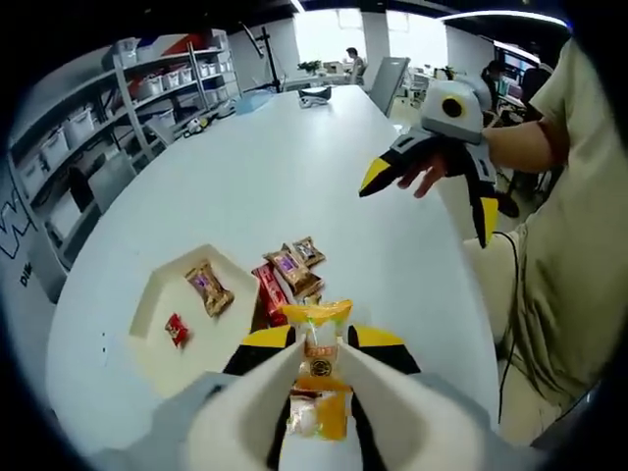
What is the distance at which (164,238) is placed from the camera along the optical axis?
0.337 metres

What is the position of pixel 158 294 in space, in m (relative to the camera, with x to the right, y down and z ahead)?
(-0.241, 0.090, 0.234)

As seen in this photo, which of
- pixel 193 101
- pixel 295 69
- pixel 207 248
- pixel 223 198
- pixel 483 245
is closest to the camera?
pixel 483 245

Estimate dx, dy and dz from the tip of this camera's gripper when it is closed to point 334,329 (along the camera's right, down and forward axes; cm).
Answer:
(1.3, 1.2, 0.2)

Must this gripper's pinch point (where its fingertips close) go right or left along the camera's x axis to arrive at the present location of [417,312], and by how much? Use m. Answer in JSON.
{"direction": "right", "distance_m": 0.111}

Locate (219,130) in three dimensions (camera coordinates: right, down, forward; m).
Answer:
(-0.486, -0.507, 0.837)

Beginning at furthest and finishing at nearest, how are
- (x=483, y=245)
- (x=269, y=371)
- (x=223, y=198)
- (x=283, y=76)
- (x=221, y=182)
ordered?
(x=283, y=76)
(x=221, y=182)
(x=223, y=198)
(x=483, y=245)
(x=269, y=371)

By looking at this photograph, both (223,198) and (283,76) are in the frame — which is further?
(283,76)

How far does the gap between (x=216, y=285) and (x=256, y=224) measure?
125mm

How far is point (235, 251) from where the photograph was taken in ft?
0.952

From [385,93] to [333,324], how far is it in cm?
94.9

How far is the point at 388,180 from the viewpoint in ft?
0.686

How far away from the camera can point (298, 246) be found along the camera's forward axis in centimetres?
27.3

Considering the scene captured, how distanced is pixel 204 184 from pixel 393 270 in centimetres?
46.5

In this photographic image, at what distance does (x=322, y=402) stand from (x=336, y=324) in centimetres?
9.1

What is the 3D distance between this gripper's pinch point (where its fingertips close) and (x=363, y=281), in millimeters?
124

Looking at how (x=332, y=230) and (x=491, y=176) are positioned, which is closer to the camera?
(x=491, y=176)

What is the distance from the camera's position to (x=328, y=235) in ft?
0.954

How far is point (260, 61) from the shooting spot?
3.091 m

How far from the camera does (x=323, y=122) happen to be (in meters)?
0.650

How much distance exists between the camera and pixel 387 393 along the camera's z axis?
0.050m

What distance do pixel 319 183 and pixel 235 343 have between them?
0.299 metres

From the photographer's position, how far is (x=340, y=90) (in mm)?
1169

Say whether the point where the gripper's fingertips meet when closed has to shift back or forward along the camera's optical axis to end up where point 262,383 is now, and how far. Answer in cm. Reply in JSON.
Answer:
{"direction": "back", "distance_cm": 7.1}

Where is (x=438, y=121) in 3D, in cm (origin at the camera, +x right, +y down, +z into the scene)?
(13.4, -12.8, 18.0)

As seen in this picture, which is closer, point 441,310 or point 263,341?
point 263,341
